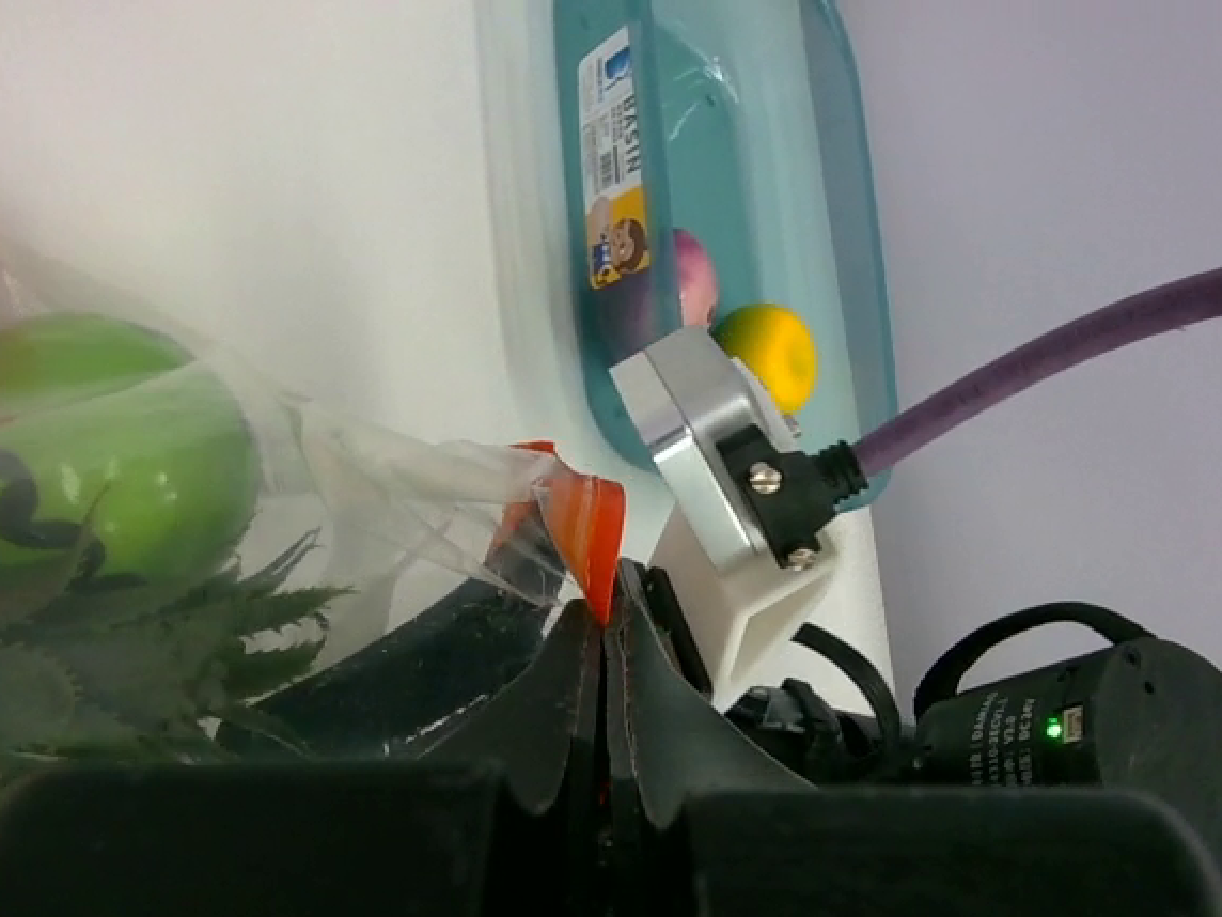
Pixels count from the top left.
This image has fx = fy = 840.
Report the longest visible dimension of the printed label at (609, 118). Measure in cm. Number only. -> 12.2
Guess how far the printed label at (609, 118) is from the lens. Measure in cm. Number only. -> 41.8
